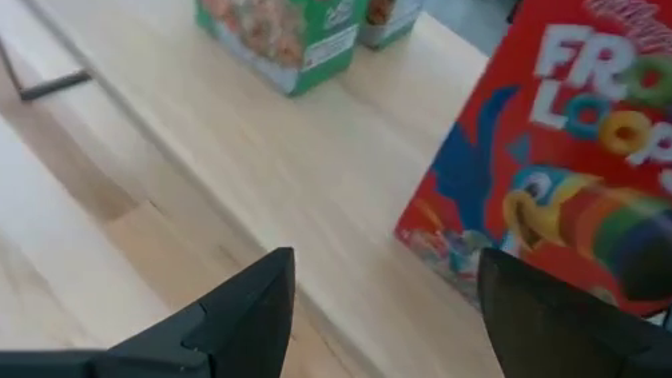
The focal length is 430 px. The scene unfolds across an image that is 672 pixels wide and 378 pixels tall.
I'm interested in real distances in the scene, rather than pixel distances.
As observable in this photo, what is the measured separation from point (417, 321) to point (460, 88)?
148mm

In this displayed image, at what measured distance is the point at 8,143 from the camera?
33.0cm

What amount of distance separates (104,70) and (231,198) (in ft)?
0.295

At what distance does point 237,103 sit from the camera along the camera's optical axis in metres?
0.202

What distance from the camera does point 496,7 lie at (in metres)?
2.727

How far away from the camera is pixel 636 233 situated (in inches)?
4.25

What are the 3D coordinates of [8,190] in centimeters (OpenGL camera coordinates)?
(-23.2, -0.1, -30.8)

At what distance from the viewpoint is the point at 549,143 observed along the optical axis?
0.112m

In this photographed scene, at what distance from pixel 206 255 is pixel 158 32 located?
0.516ft

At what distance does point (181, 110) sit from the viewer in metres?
0.192

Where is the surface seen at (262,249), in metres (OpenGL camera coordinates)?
(-0.027, -0.022, -0.162)

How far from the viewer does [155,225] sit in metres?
0.318

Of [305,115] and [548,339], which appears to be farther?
[305,115]

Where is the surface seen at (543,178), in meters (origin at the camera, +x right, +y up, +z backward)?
(0.058, 0.003, -0.118)

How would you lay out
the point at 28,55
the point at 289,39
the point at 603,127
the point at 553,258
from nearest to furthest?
the point at 603,127 < the point at 553,258 < the point at 289,39 < the point at 28,55

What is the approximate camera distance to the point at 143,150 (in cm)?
35.5

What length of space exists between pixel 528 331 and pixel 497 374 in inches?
3.24

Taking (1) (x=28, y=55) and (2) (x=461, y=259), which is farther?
(1) (x=28, y=55)

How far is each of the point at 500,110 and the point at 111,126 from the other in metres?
0.339

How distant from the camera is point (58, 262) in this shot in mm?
285

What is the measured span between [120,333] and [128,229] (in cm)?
7.6

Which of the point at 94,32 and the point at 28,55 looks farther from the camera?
the point at 28,55

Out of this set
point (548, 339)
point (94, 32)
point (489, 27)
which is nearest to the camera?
point (548, 339)
